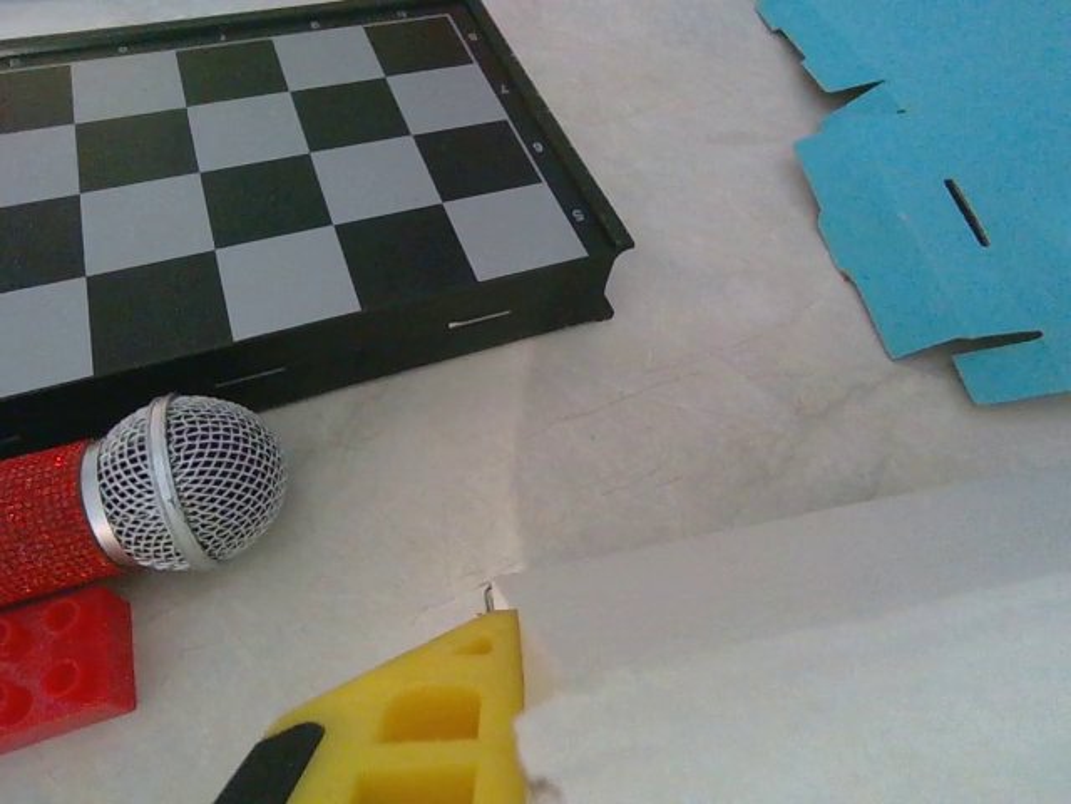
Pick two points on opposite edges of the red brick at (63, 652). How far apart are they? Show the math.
Physical span ≈ 3.5 cm
Edge pixels: (59, 596), (69, 731)
Apparent span = √((69 − 59)² + (731 − 596)²) = 135 px
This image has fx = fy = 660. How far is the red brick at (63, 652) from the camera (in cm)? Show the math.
Distance from the camera = focal length × physical span / apparent span = 660 × 3.5 / 135 = 17.1 cm
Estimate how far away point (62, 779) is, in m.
0.172
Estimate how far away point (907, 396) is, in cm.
26.0
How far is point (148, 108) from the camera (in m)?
0.252
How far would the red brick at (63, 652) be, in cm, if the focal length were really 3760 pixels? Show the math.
Distance from the camera = focal length × physical span / apparent span = 3760 × 3.5 / 135 = 97.5 cm
